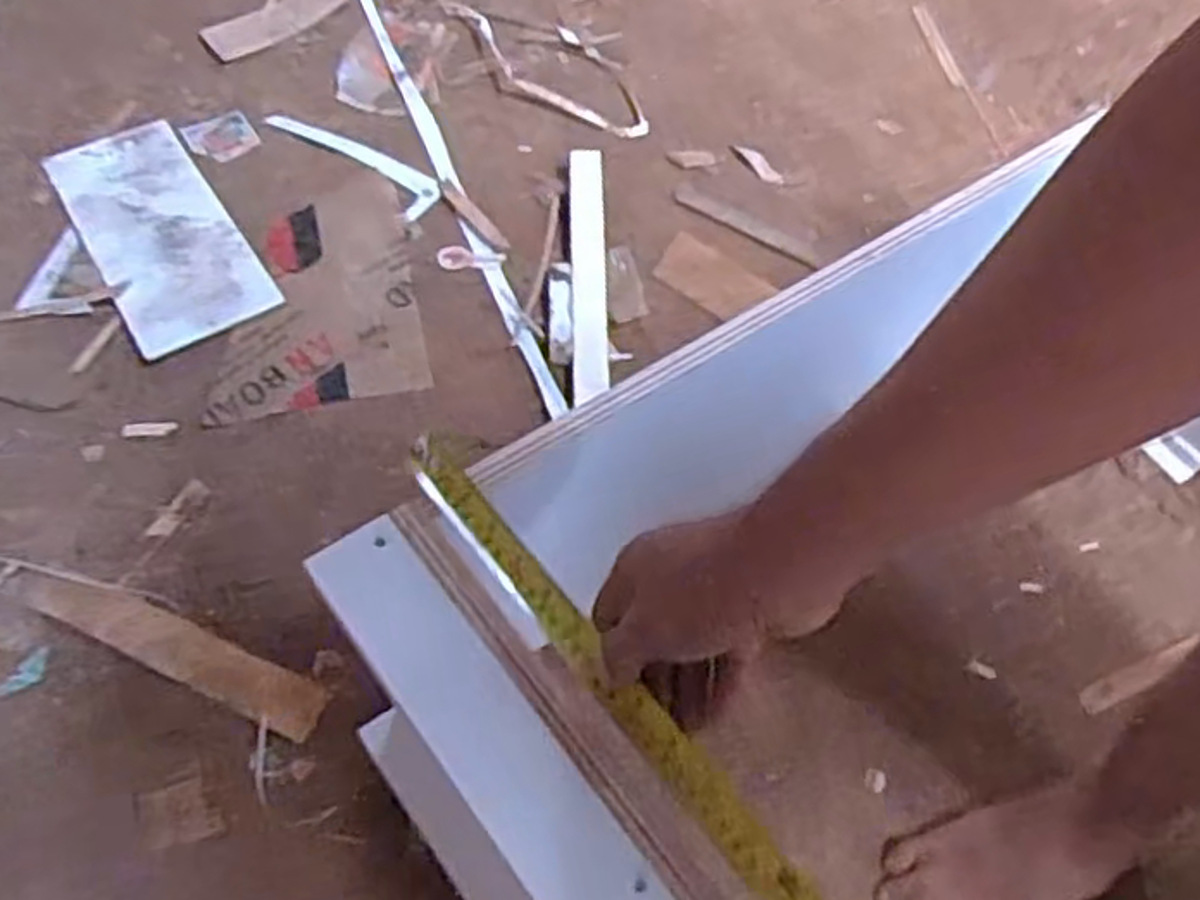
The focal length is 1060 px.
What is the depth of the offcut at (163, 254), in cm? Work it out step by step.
Edge pixels: (112, 135), (216, 335)
True span ≈ 23.6 cm
Span in pixels = sqrt((216 - 112)^2 + (335 - 135)^2) = 225 px
Depth = focal length * true span / span in pixels = 1060 * 23.6 / 225 = 111.2 cm
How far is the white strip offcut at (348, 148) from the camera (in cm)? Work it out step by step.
Edge pixels: (275, 114), (423, 215)
True span ≈ 20.2 cm
Span in pixels = sqrt((423 - 275)^2 + (215 - 114)^2) = 179 px
Depth = focal length * true span / span in pixels = 1060 * 20.2 / 179 = 119.6 cm
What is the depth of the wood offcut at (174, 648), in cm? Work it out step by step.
Edge pixels: (23, 576), (317, 723)
True span ≈ 26.8 cm
Span in pixels = sqrt((317 - 23)^2 + (723 - 576)^2) = 329 px
Depth = focal length * true span / span in pixels = 1060 * 26.8 / 329 = 86.3 cm
